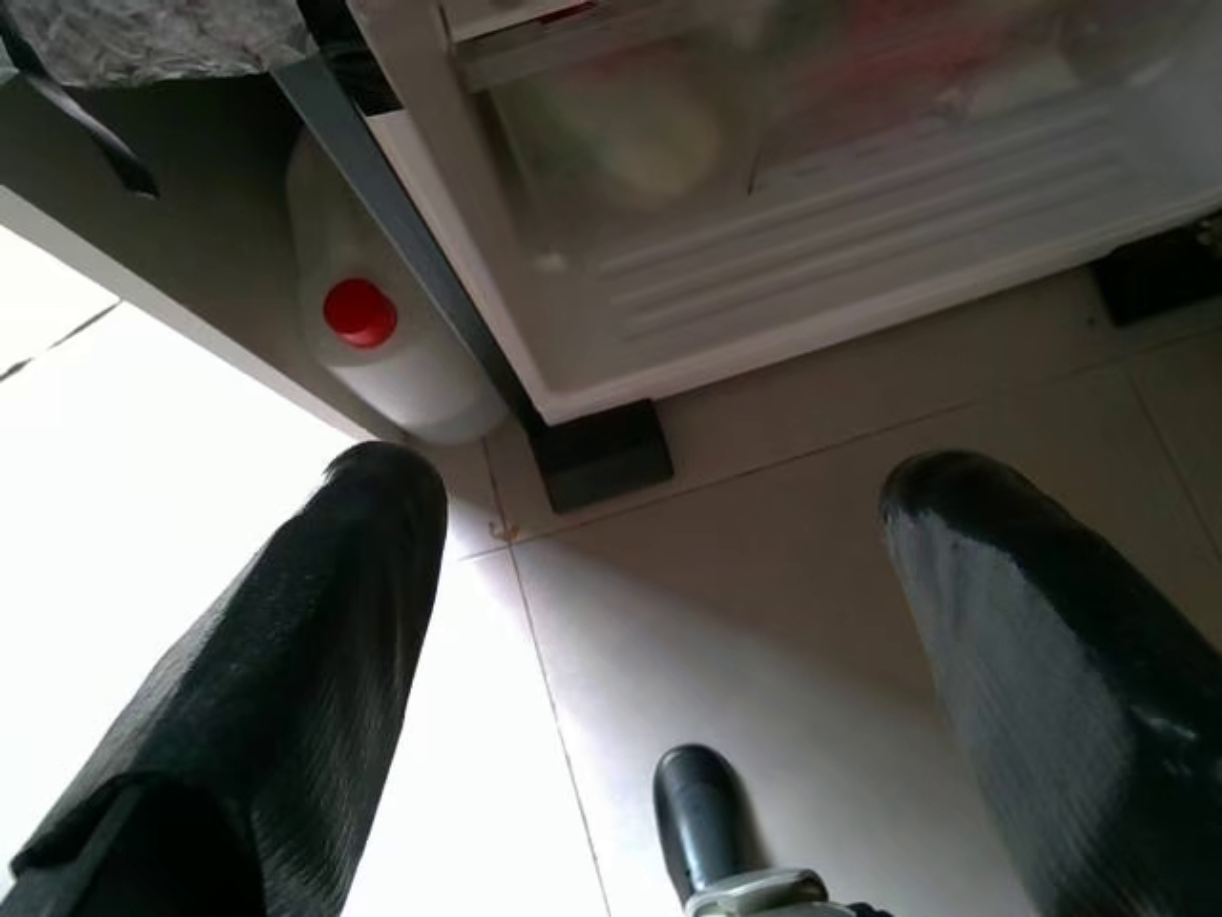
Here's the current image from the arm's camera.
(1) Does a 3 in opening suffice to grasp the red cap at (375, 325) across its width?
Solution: yep
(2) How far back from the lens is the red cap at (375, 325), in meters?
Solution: Looks like 0.481 m.
